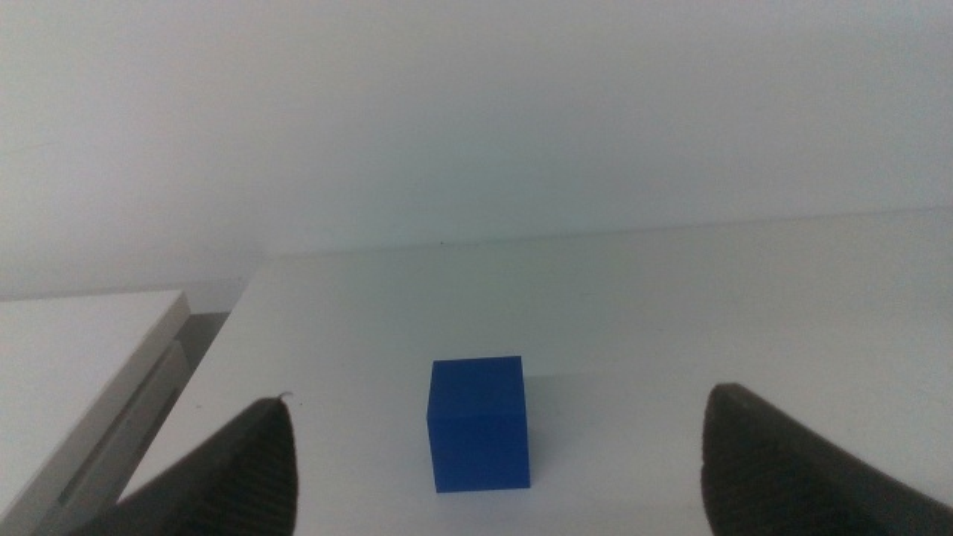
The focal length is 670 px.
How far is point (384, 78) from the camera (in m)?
0.566
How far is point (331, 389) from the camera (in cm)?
44.9
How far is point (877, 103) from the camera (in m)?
0.581
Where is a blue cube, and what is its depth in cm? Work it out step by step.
Location: (478, 399)
Edge pixels: (473, 358), (481, 489)
Size in pixels = √((481 − 473)² + (489 − 358)²) = 131 px
Real size ≈ 6.9 cm
Depth = focal length × real size / size in pixels = 670 × 6.9 / 131 = 35.3 cm
